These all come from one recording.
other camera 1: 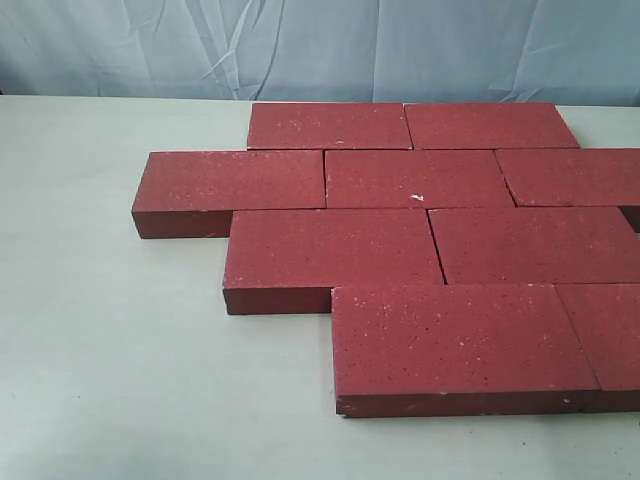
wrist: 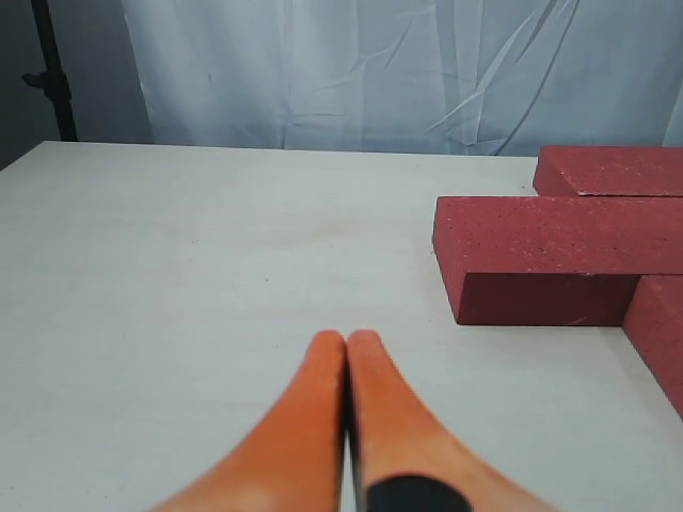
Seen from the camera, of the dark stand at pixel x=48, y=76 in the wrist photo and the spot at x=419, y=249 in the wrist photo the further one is the dark stand at pixel x=48, y=76 in the wrist photo.
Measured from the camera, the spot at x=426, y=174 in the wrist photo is 64 centimetres away.
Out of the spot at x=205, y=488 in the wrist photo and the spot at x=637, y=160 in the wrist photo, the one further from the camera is the spot at x=637, y=160 in the wrist photo.
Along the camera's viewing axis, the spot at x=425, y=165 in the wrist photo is 66 centimetres out.
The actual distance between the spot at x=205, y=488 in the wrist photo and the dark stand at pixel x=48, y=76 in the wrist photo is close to 80 centimetres.
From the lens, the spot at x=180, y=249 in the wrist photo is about 49 centimetres away.
